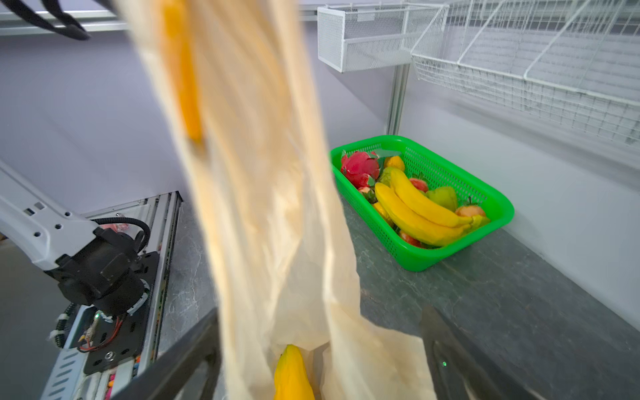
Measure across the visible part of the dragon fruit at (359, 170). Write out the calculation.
Actual size ≈ 10.2 cm
Edge pixels: (340, 170), (379, 170)
Apparent size = 379 - 340 = 39 px
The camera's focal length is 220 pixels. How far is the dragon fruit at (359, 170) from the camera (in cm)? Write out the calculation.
Depth = focal length · actual size / apparent size = 220 · 10.2 / 39 = 57.5 cm
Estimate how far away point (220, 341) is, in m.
0.087
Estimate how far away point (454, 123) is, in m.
0.599
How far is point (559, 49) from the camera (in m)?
0.373
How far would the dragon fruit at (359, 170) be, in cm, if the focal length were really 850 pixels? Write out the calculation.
Depth = focal length · actual size / apparent size = 850 · 10.2 / 39 = 222.3 cm
